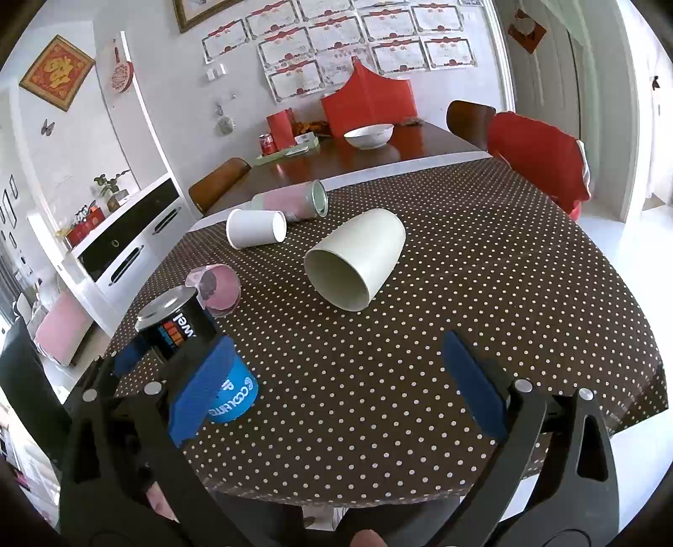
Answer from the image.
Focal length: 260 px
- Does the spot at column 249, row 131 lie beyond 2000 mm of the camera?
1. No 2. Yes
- 1
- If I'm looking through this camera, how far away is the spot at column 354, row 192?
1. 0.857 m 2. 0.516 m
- 2
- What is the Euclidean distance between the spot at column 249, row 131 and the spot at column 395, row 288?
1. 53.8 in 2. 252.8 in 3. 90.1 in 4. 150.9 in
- 1
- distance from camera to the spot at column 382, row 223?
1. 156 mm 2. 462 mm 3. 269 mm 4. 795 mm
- 3
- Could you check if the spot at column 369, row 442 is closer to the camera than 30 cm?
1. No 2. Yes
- 2
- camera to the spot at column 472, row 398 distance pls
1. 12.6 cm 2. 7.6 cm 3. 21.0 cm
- 2
